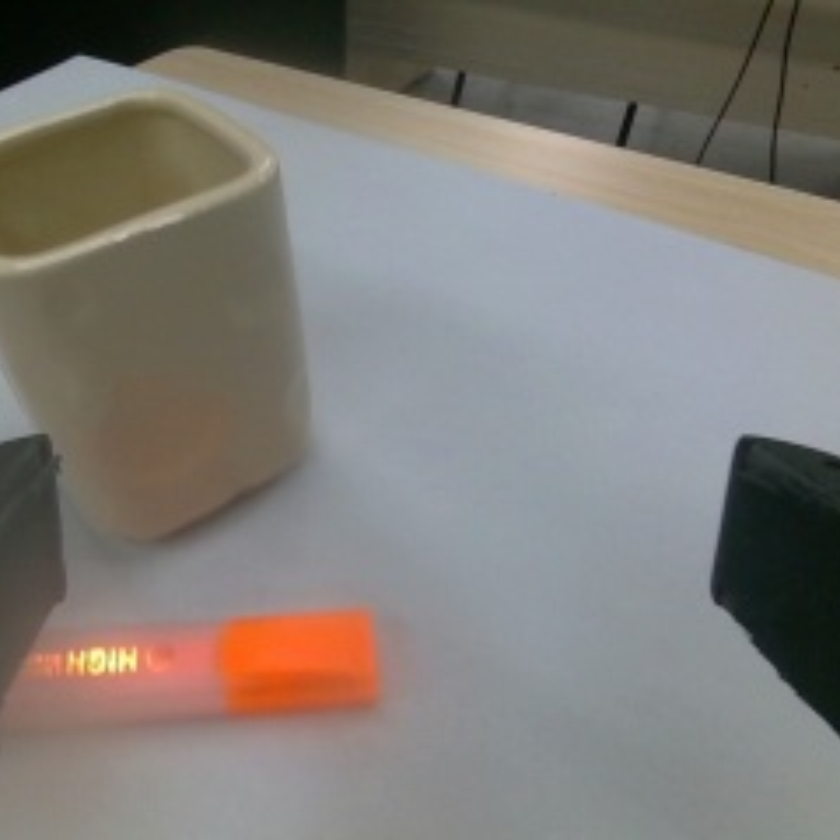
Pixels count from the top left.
(1) Estimate how far from the lens the cup is.
A) 2 cm
B) 18 cm
C) 9 cm
D) 5 cm
Solution: B
(2) Determine the distance from the highlighter seen at (x=225, y=666) to the cup seen at (x=138, y=330).
A) 15 cm
B) 9 cm
Solution: B
(3) How much does the cup measure along its longest side?
A) 7 cm
B) 13 cm
Solution: B
(4) How much is the width of the cup?
A) 8 cm
B) 3 cm
C) 5 cm
Solution: A
